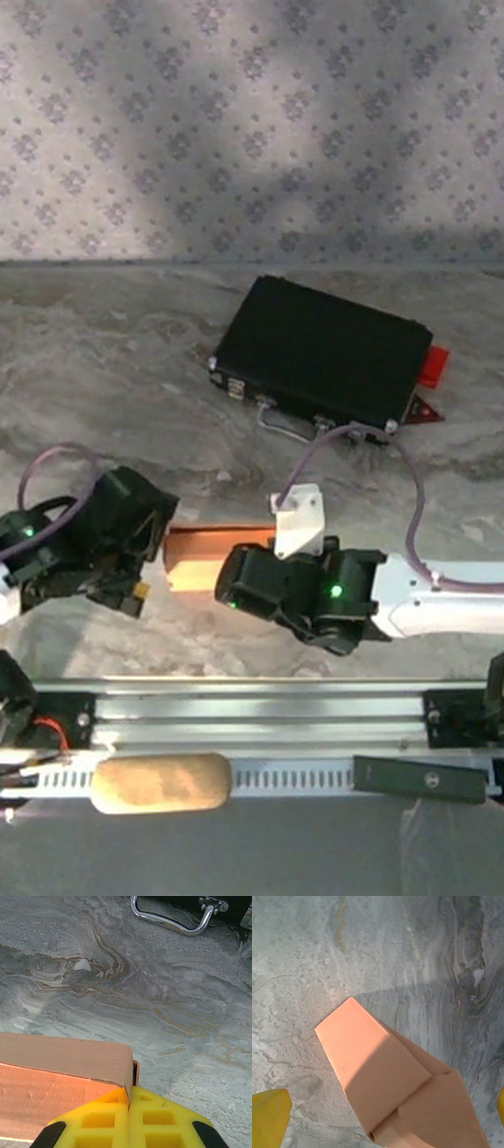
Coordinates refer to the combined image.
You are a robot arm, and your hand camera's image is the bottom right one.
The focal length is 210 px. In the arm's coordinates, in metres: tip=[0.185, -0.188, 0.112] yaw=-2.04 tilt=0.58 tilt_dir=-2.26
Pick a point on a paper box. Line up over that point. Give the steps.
Paper box: pixel (377, 1069)
Going straight down, the gripper lands at: (383, 1087)
Gap right in the picture: about 0.004 m
Gap up in the picture: about -0.001 m
Picture right, in the arm's axes = (cos(yaw), sin(yaw)) = (cos(-2.04), sin(-2.04)) = (-0.452, -0.892)
Picture up, in the arm's axes = (-sin(yaw), cos(yaw)) = (0.892, -0.452)
Move = gap right * picture right + gap up * picture up = 0.004 * (-0.452, -0.892) + (-0.001) * (0.892, -0.452) = (-0.003, -0.003) m
Target = tip + move = (0.185, -0.188) + (-0.003, -0.003) = (0.182, -0.191) m
Length of the move = sqrt((-0.003)^2 + (-0.003)^2) = 0.004 m
Lined up before moving (within 0.02 m)? 0.004 < 0.02, so yes
